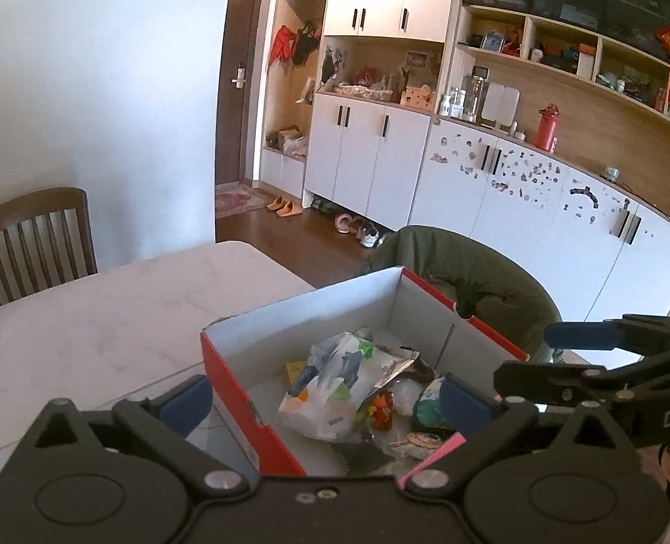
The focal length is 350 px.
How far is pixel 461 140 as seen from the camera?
1.74 metres

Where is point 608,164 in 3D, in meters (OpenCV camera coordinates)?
(1.452, -0.605, 1.392)

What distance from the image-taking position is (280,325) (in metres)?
0.37

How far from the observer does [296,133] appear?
111.69 inches

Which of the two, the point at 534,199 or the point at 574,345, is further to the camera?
the point at 534,199

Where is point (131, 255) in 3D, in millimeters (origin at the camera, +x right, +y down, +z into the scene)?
(-789, -78, 1208)

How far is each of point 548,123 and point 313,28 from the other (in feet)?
6.87

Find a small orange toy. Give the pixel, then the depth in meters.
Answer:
(380, 407), 0.354 meters

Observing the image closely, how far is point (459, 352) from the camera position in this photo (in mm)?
412

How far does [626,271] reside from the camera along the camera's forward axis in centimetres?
127.0

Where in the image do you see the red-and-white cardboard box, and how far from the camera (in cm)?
[241, 401], 25.6 cm

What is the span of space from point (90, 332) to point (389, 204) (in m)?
2.00

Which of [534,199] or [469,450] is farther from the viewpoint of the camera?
[534,199]

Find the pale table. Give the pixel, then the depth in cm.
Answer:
(77, 333), 39.7 cm

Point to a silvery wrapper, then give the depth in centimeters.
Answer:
(397, 359), 40.7 centimeters

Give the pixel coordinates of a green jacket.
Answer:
(467,272)

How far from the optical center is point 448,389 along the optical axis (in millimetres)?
124

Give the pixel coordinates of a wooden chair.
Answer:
[28, 243]

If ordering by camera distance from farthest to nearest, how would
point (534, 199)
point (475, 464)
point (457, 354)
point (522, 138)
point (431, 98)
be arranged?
1. point (431, 98)
2. point (522, 138)
3. point (534, 199)
4. point (457, 354)
5. point (475, 464)

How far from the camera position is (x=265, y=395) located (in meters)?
0.38

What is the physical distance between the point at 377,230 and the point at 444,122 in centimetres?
89.7

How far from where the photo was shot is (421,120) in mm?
1872

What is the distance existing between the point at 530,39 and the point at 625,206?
0.98m
